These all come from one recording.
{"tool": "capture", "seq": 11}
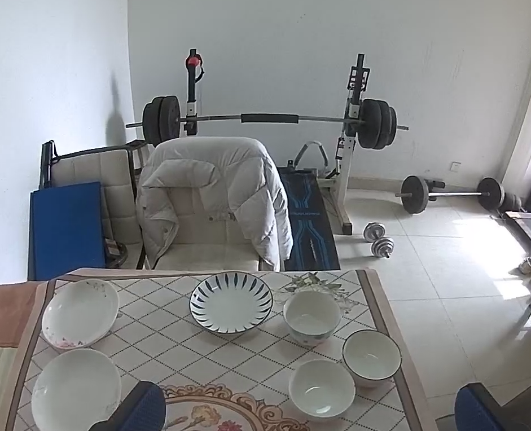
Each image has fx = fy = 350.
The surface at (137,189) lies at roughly 1.35m from the camera.
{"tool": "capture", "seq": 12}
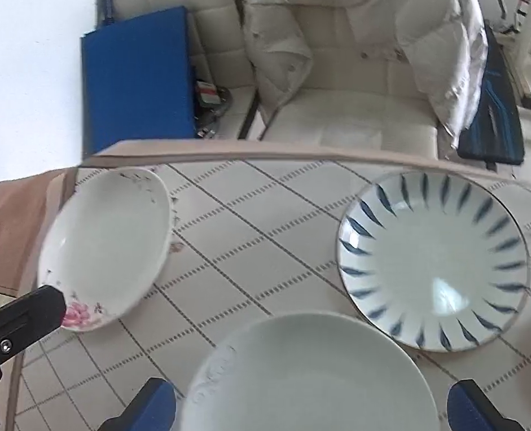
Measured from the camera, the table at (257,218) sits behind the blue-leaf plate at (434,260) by 0.07m.
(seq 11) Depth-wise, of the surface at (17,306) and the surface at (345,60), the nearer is the surface at (17,306).
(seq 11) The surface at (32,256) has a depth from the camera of 1.14m.
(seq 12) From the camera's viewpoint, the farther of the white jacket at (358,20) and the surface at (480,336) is the white jacket at (358,20).
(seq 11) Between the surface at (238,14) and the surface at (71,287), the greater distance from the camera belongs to the surface at (238,14).
